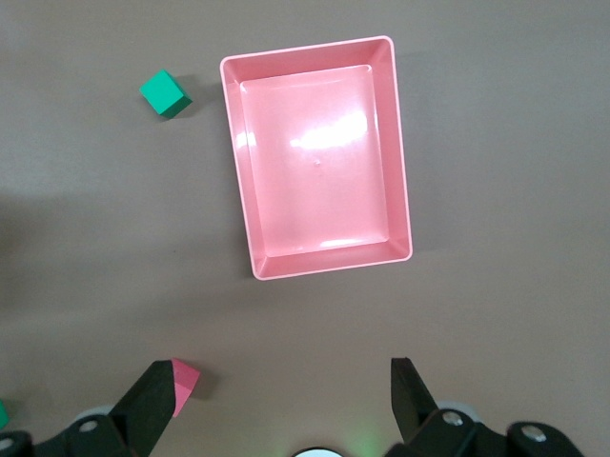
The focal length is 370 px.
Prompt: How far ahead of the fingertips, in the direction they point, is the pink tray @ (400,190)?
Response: Looks like 15.7 in.

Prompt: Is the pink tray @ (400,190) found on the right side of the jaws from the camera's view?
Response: Yes

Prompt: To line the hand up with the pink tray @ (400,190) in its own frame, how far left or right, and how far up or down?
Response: It's 6.1 in right and 2.9 in up in the gripper's frame.

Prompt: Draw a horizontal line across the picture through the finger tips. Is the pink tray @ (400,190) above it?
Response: Yes.

